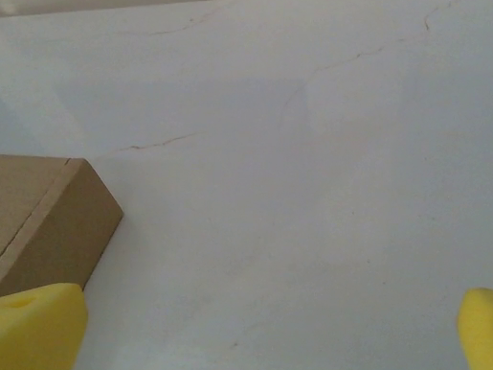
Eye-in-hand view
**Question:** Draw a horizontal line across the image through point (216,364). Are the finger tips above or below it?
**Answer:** In the image, the finger tips are above point (216,364).

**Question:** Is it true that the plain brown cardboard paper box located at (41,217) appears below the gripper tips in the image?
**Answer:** No.

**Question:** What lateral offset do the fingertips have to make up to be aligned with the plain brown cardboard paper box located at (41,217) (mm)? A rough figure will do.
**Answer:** 109 millimetres left, approximately.

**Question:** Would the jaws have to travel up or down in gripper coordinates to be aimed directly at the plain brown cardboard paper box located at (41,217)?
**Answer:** You'd move down.

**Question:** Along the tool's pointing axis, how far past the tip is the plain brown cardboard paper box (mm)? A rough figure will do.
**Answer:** Roughly 78 millimetres ahead of the tips.

